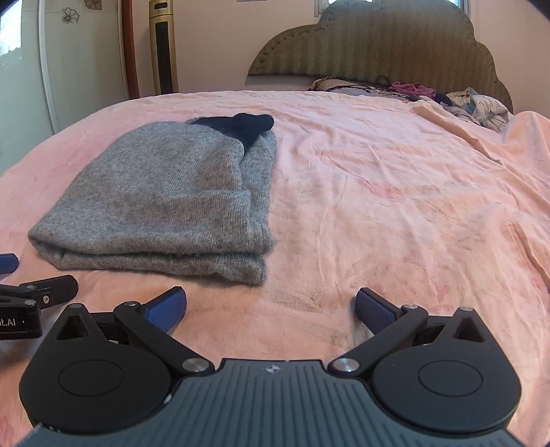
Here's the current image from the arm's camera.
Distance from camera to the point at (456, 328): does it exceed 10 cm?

no

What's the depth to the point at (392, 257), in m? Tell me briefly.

The point at (392, 257) sits 0.165 m from the camera.

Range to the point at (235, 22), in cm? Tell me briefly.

The point at (235, 22) appears at a camera distance of 106.3 cm.

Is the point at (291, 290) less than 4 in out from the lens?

no

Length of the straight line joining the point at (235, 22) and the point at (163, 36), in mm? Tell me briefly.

The point at (235, 22) and the point at (163, 36) are 411 mm apart.

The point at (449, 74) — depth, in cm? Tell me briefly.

The point at (449, 74) is at a depth of 114.9 cm.

